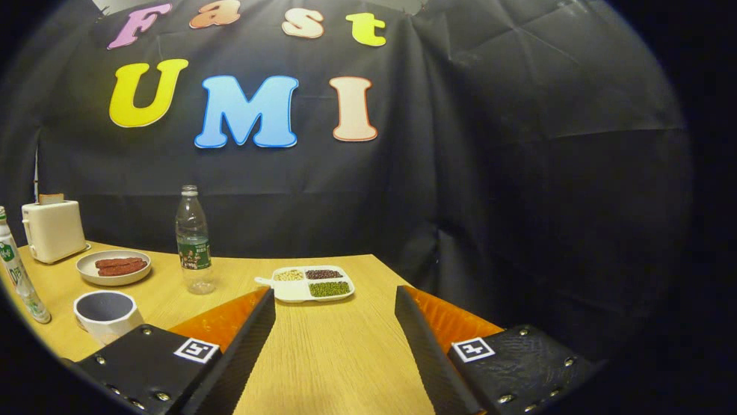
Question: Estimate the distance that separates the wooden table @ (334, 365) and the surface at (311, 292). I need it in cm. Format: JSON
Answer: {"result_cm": 18.1}

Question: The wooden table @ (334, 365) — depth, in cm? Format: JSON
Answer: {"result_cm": 23.6}

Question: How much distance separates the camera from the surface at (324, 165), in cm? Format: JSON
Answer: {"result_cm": 79.9}

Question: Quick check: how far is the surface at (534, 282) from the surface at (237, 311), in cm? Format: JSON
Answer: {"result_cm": 74.9}

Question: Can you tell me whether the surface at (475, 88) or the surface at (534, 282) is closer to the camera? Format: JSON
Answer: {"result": "surface at (534, 282)"}

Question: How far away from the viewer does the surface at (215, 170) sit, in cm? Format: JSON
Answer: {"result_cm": 66.4}

